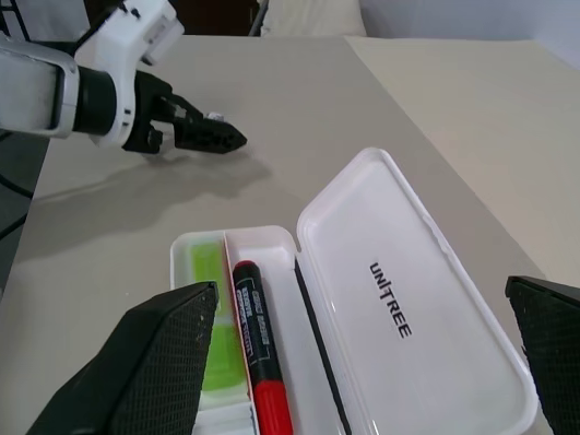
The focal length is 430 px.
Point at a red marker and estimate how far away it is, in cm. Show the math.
Location: (256, 330)
Edge pixels: (247, 358), (276, 352)
Apparent size = √((276 − 247)² + (358 − 352)²) = 30 px
Physical size ≈ 1.6 cm
Distance from the camera = focal length × physical size / apparent size = 430 × 1.6 / 30 = 22.9 cm
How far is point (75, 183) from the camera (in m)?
0.369
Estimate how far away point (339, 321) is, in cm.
26.6
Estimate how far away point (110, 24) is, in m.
0.311
